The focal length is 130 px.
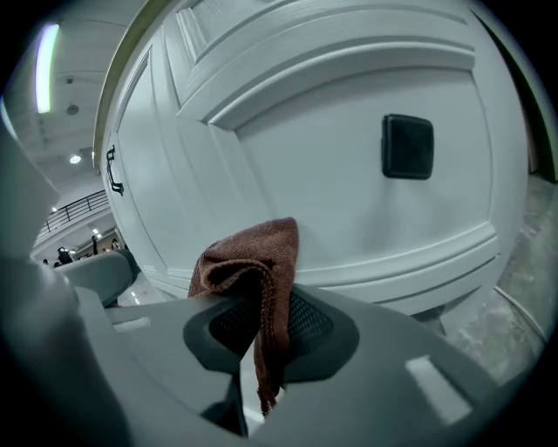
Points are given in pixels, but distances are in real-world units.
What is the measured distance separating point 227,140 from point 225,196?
0.043 m

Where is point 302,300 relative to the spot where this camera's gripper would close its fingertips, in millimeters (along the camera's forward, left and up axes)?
(-29, -22, -1)

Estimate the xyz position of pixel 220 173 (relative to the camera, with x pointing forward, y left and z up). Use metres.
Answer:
(0.093, 0.045, 0.035)

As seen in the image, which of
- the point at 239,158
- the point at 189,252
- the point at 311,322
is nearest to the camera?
the point at 311,322

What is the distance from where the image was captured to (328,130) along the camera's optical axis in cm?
6.6

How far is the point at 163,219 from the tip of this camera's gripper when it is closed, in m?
0.180

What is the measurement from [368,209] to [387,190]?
0.057ft

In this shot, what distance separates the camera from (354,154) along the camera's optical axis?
6.6cm

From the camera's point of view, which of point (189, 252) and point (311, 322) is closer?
point (311, 322)

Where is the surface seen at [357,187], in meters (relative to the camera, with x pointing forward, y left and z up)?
(0.073, -0.049, 0.019)

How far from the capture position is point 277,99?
65 mm

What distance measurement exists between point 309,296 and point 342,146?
0.096 m

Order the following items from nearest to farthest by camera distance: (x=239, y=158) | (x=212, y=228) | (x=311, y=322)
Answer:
(x=311, y=322) → (x=239, y=158) → (x=212, y=228)

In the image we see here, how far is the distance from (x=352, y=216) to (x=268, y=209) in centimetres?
5.9

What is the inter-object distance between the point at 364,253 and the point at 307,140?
89 millimetres

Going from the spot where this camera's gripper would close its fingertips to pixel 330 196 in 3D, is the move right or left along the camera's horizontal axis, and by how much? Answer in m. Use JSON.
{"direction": "right", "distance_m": 0.040}

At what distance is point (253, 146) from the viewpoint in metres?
0.082

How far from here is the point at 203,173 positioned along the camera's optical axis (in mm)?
97

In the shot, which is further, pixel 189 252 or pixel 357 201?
pixel 189 252

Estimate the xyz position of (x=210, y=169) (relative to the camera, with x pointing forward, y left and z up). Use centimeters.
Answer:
(9.4, 5.4, 3.9)

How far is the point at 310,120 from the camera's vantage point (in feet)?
0.217

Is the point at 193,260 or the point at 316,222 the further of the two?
the point at 193,260

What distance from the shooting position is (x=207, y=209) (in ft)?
0.368

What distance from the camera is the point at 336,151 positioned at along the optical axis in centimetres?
6.9

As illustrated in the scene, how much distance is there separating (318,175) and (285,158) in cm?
2.4

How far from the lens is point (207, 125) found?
0.079 meters

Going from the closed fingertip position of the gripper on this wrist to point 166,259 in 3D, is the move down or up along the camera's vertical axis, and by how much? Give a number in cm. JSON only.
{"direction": "down", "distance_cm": 3.0}
